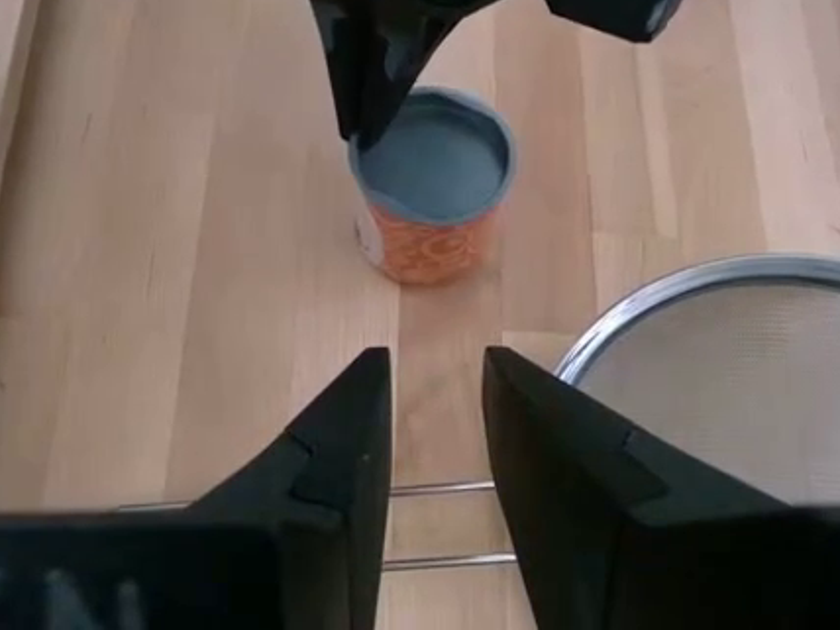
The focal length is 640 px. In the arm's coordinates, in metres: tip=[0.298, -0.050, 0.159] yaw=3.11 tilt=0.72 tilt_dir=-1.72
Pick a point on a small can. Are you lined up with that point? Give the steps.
Small can: pixel (432, 189)
Going straight down, the gripper lands at: (364, 459)
Offset right in the image: about 0.022 m
Offset up in the image: about 0.100 m
Image right, in the arm's axes = (cos(yaw), sin(yaw)) = (cos(3.11), sin(3.11)) = (-1.000, 0.032)
Image up, in the arm's axes = (-sin(yaw), cos(yaw)) = (-0.032, -1.000)
Move = offset right * image right + offset up * image up = 0.022 * (-1.000, 0.032) + 0.100 * (-0.032, -1.000) = (-0.025, -0.099) m
Target = tip + move = (0.298, -0.050) + (-0.025, -0.099) = (0.273, -0.149) m
Distance to move = sqrt((-0.025)^2 + (-0.099)^2) = 0.102 m
Lined up (within 0.02 m)? 0.102 >= 0.02, so no
